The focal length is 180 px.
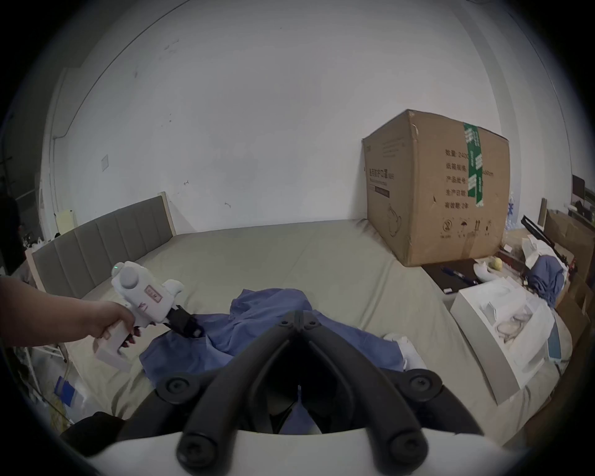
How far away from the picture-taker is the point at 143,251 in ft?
2.989

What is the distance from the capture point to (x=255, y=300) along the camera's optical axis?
0.405 m

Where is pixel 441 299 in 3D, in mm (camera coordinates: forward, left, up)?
(342, -378, -161)

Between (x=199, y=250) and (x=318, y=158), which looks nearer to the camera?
(x=199, y=250)

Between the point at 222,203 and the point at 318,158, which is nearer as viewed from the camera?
the point at 318,158

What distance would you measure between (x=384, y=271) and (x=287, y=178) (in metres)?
0.794

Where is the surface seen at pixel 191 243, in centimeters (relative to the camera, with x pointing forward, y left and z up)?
(97.6, 65.9, -3.4)

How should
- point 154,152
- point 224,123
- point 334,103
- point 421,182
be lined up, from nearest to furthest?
point 421,182
point 334,103
point 224,123
point 154,152

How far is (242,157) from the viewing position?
40.29 inches

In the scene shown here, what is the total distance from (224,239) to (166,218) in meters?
0.689

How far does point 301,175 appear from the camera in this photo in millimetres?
1029

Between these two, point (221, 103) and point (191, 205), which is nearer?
point (221, 103)

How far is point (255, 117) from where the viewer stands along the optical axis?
91.6cm

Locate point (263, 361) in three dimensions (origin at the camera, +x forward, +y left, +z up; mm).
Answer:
(60, 14, -51)

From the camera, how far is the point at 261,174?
1.051 m

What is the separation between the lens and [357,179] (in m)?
0.998

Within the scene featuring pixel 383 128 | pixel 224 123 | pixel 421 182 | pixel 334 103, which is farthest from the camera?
pixel 224 123

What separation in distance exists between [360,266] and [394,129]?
1.599ft

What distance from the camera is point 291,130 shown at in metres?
0.932

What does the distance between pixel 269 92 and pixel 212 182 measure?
2.355 ft

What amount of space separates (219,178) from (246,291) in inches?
36.58

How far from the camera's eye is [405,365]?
218 mm

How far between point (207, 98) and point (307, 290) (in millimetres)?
1360
